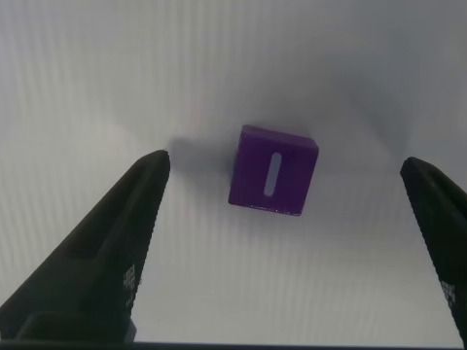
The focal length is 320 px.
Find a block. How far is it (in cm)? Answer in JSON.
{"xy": [276, 155], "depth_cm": 11.6}
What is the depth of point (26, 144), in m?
0.13
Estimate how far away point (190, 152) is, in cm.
12.8
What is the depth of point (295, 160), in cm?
11.6
